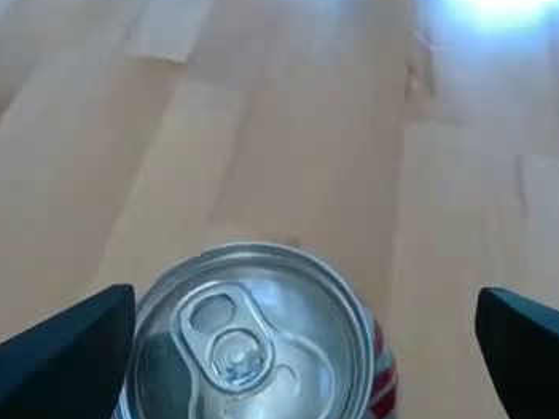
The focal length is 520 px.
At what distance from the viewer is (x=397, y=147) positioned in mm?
300

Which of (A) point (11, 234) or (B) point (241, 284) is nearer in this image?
(B) point (241, 284)

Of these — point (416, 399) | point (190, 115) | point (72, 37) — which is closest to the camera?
point (416, 399)

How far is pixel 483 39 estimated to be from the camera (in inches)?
14.10

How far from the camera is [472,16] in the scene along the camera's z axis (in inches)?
14.59

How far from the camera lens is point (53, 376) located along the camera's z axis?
0.07m

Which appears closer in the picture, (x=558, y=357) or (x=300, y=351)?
(x=558, y=357)

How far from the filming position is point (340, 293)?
0.367ft

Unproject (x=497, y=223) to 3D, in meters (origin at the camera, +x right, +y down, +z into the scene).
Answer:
(0.114, 0.008, 0.275)

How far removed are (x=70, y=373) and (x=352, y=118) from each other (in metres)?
0.26

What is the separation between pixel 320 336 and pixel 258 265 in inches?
0.82

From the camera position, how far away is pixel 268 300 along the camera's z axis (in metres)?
0.11

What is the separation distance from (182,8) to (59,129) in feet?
0.42

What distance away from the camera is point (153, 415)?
10.2 cm

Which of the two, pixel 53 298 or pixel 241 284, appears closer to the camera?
pixel 241 284

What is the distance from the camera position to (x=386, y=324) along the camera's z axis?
0.790ft

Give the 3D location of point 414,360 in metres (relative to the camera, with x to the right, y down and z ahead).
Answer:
(0.060, 0.068, 0.232)

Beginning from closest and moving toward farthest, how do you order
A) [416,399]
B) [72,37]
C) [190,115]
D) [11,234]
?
1. [416,399]
2. [11,234]
3. [190,115]
4. [72,37]

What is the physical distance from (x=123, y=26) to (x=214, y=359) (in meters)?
0.30

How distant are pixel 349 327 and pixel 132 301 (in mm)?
45

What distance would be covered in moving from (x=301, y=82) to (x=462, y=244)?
0.455ft

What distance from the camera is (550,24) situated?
14.60 inches

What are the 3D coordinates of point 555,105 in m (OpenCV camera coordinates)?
(0.170, -0.064, 0.326)
